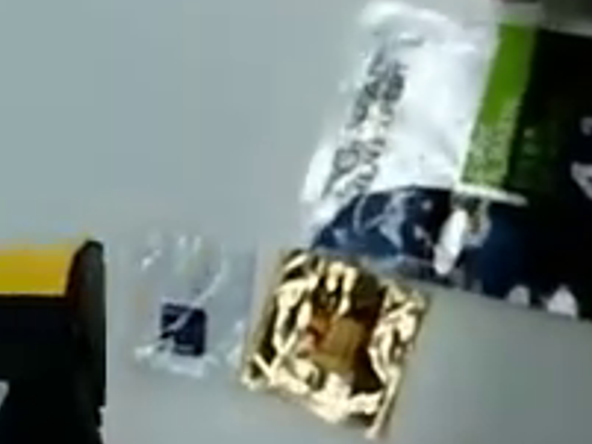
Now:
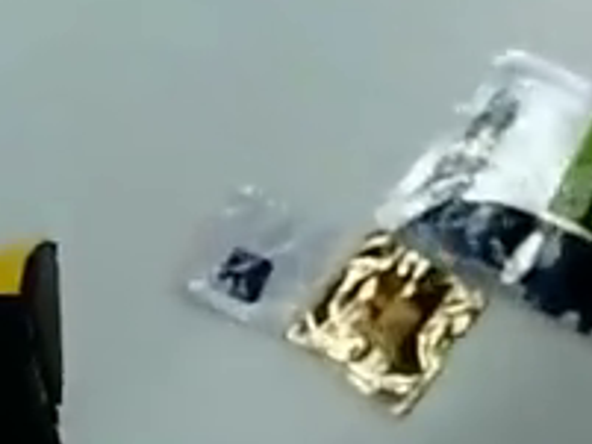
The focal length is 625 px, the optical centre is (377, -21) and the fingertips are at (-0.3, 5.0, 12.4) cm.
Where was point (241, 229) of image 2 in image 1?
[164, 279]
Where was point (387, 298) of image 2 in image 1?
[325, 319]
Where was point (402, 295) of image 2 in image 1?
[339, 312]
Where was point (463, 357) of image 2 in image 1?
[421, 360]
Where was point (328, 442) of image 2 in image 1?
out of view
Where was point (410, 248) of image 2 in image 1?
[332, 260]
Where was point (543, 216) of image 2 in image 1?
[460, 189]
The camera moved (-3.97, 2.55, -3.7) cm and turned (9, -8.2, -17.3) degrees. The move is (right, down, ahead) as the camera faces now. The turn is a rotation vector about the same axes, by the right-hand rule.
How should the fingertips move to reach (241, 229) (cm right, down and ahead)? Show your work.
Same point in image 1: (164, 279)
Lens distortion: too large to triangulate
Depth by eye ≈ 27.6 cm
Right of the camera ≈ -6.5 cm
Down from the camera ≈ 11.9 cm
From the fingertips = (right, down, depth) - fingertips = (-6.5, 11.9, 27.6) - (-0.3, 5.0, 12.4) = (-6.2, 6.9, 15.2) cm
If I closed now, would that point be between the fingertips? no
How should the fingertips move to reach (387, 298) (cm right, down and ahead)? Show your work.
Same point in image 1: (325, 319)
Lens distortion: noticeable, but triangulation still works here
Without the rotation = (325, 319) rotated by (-9, 8.2, 17.3) degrees = (289, 430)
Parallax in y = 430 - 298 = 132 px
Pixels from centre = 430 - (-21) = 451 px
Depth = (focal length · move down - pixels from centre · move ahead) / parallax = (625 · 2.55 - 451 · (-3.7)) / 132 = (1593.75 - (-1668.7)) / 132 = 3262.45 / 132 = 24.7 cm
Right of the camera ≈ 0.4 cm
Down from the camera ≈ 13.9 cm
From the fingertips = (right, down, depth) - fingertips = (0.4, 13.9, 24.7) - (-0.3, 5.0, 12.4) = (0.7, 8.9, 12.3) cm
If I closed now, would that point be between the fingertips? no
